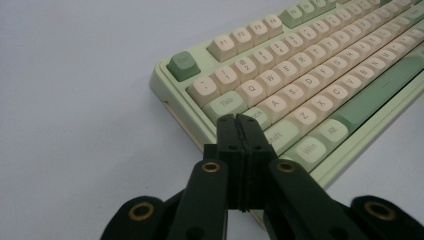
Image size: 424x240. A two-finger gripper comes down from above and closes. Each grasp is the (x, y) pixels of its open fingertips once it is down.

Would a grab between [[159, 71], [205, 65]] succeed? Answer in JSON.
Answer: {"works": true}

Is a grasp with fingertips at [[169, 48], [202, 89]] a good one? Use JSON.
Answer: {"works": false, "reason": "blocked"}

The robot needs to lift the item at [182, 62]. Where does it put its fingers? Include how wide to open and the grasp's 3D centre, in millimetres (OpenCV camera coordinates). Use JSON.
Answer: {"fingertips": [[160, 79], [204, 58]], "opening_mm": 39, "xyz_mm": [-21, -39, 163]}

